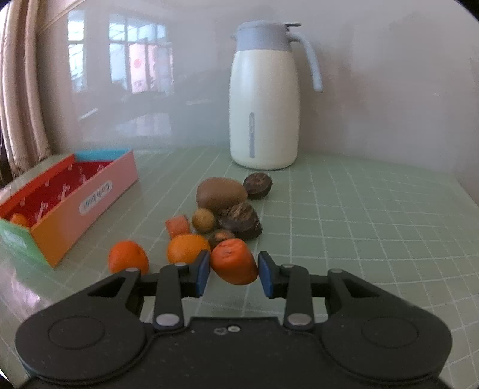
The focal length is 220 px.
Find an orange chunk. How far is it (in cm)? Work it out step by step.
Location: (178, 226)
Edges: (167, 229), (189, 223)
Size in pixels = sqrt((189 - 167)**2 + (229 - 223)**2) = 23 px
Real size ~ 2.4 cm
Distance = focal length * real size / size in pixels = 220 * 2.4 / 23 = 23.0 cm
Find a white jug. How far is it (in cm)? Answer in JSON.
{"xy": [263, 99], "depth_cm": 32.4}
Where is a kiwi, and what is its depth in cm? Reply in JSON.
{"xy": [221, 193], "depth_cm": 25.1}
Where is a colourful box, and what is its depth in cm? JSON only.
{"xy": [90, 197], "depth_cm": 25.5}
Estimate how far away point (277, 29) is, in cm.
27.0
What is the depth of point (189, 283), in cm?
8.9
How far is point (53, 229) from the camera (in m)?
0.192
